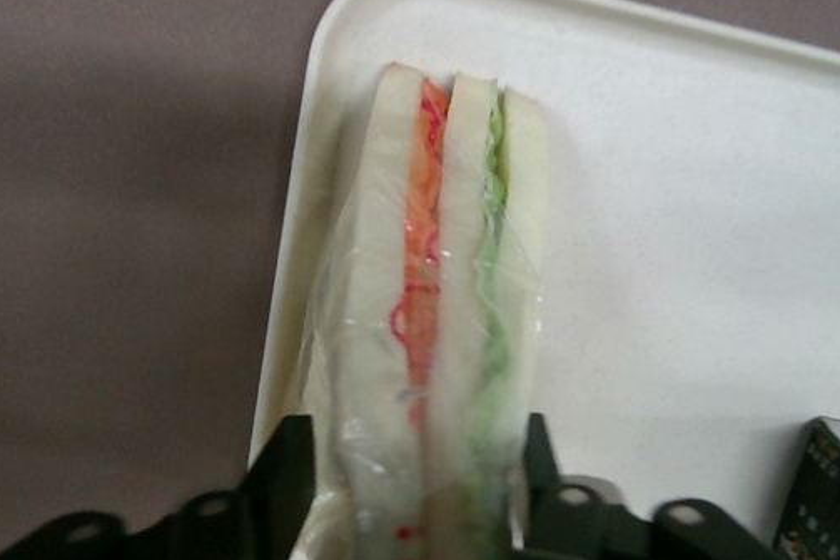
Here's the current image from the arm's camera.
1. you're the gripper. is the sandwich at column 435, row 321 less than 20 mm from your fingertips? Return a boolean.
false
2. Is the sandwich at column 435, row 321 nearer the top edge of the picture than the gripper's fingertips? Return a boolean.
true
